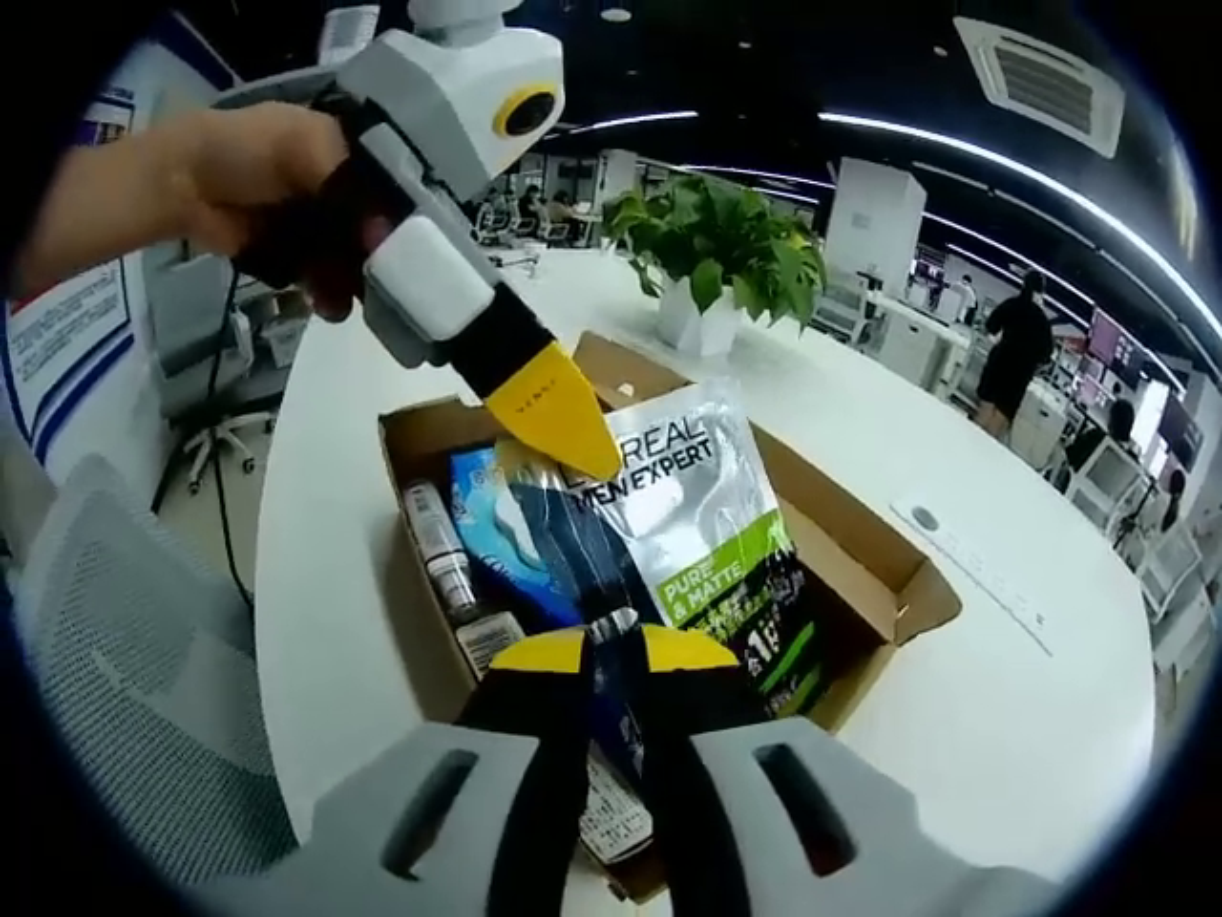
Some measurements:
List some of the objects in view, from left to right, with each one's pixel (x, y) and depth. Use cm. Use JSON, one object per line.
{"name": "white bottle", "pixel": [442, 551], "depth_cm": 22.9}
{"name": "blue packet", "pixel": [493, 530], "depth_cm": 25.2}
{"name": "silver green pouch", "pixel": [690, 532], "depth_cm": 14.6}
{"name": "green potted plant", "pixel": [713, 251], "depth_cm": 51.6}
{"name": "cardboard box", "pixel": [789, 482], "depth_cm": 33.4}
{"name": "white cabinet", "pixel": [913, 350], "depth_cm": 224.9}

